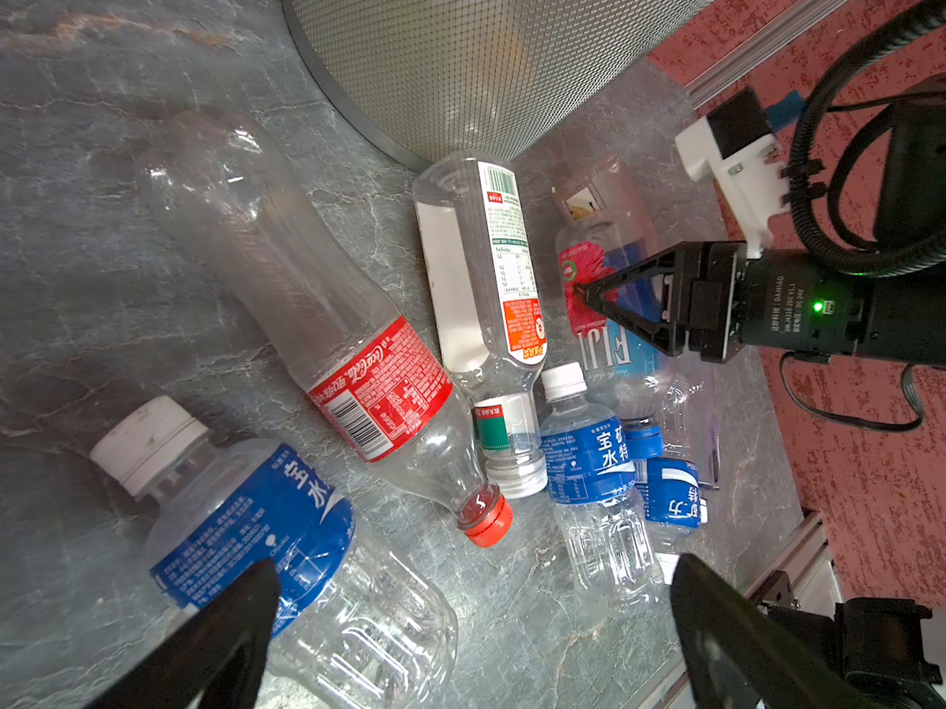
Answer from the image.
Operator: Down or up in the picture: which way must the blue-labelled bottle at (x=255, y=522) go to end up at the red-capped Coca-Cola bottle at (x=342, y=343)?
Robot: up
Operator: The gripper should line up with the red-capped Coca-Cola bottle at (x=342, y=343); which way should it move sideways?
Robot: left
Operator: Is the blue-labelled bottle at (x=255, y=522) positioned on the right of my jaws?
Robot: no
